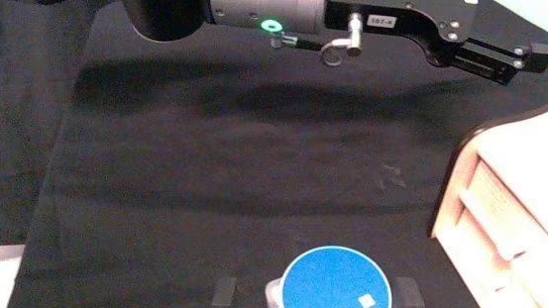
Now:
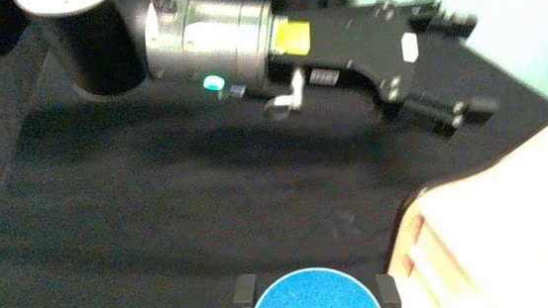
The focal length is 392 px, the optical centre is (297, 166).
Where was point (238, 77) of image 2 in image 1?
[297, 19]
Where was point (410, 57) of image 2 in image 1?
[471, 0]
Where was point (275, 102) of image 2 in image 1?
[333, 43]
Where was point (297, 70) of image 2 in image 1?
[355, 14]
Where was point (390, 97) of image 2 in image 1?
[451, 37]
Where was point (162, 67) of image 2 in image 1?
[223, 6]
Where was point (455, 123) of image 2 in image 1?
[517, 64]
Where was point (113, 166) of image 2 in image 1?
[164, 117]
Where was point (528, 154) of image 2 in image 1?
out of view
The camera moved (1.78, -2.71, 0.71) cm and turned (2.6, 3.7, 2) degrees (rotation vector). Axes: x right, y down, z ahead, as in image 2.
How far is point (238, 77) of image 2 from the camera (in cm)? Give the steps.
Match in image 1: (297, 19)
Lens distortion: small
With the camera's turn undone = (297, 19) rotated by (-2.6, -3.7, -2) degrees = (267, 39)
Disparity in y = 39 - 77 = -38 px
Pixels from centre = 39 - 166 = -127 px
Depth = (focal length * move down - pixels from centre * move ahead) / disparity = (392 * (-2.71) - (-127) * 0.71) / (-38) = (-1062.32 - (-90.17)) / (-38) = -972.15 / (-38) = 25.6 cm
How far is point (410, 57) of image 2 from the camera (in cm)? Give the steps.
Match in image 1: (471, 0)
Lens distortion: small
With the camera's turn undone = (471, 0) rotated by (-2.6, -3.7, -2) degrees = (433, 19)
Disparity in y = 19 - 57 = -38 px
Pixels from centre = 19 - 166 = -147 px
Depth = (focal length * move down - pixels from centre * move ahead) / disparity = (392 * (-2.71) - (-147) * 0.71) / (-38) = (-1062.32 - (-104.37)) / (-38) = -957.95 / (-38) = 25.2 cm
